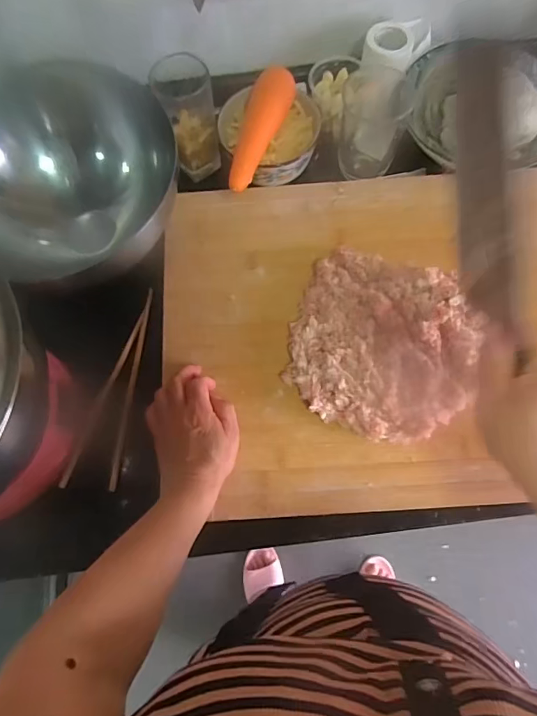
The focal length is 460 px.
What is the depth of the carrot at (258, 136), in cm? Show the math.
Opposite edges: (287, 69), (228, 186)
True size ≈ 15.1 cm
Apparent size = √((287 − 228)² + (186 − 69)²) = 131 px
Depth = focal length × true size / apparent size = 460 × 15.1 / 131 = 53.0 cm
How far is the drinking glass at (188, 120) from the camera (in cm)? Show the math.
Opposite edges: (169, 55), (213, 173)
True size ≈ 15.1 cm
Apparent size = √((213 − 169)² + (173 − 55)²) = 126 px
Depth = focal length × true size / apparent size = 460 × 15.1 / 126 = 55.1 cm
